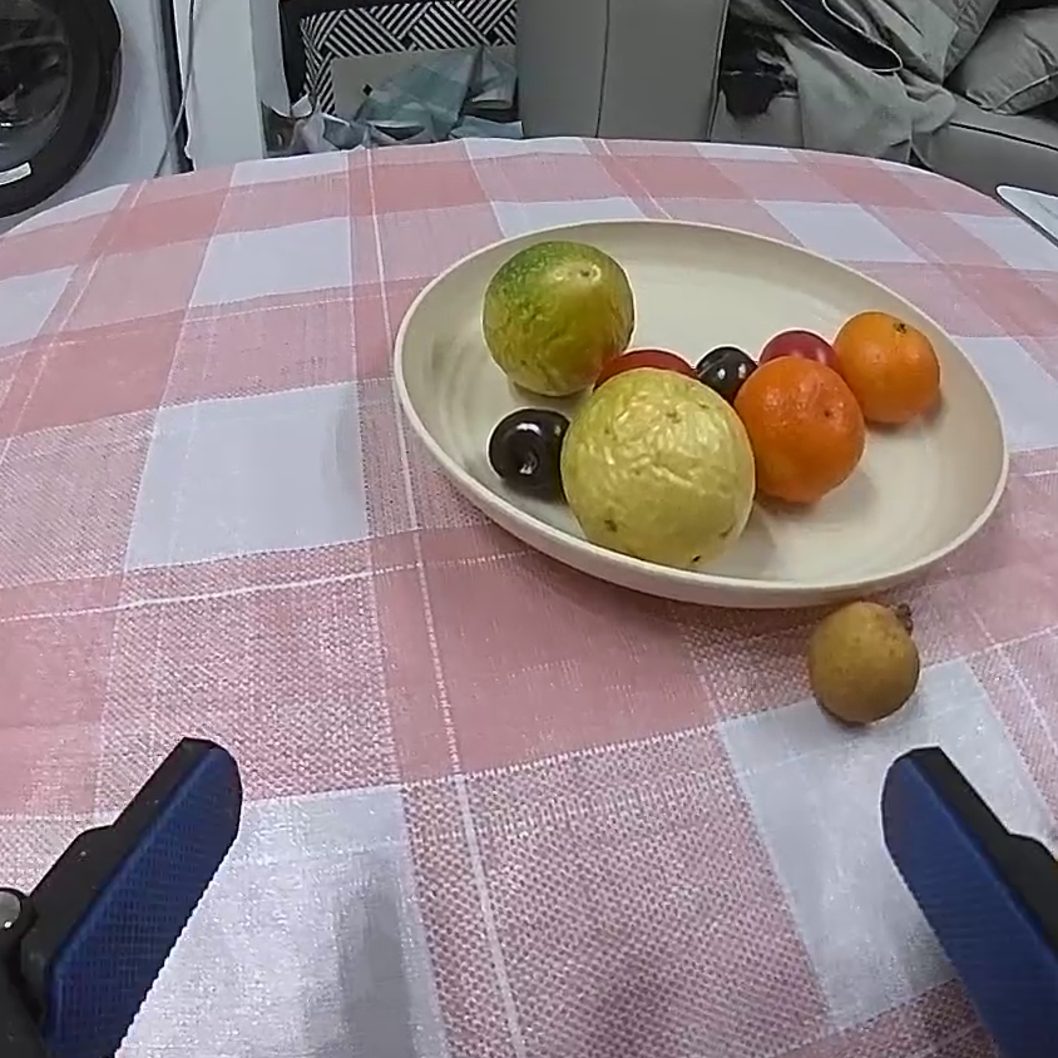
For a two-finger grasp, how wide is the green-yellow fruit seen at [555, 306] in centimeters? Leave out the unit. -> 4.6
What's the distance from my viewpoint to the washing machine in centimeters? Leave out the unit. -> 81.0
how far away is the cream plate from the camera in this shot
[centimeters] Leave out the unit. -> 22.9
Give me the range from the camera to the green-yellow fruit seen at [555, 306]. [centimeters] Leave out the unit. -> 21.5
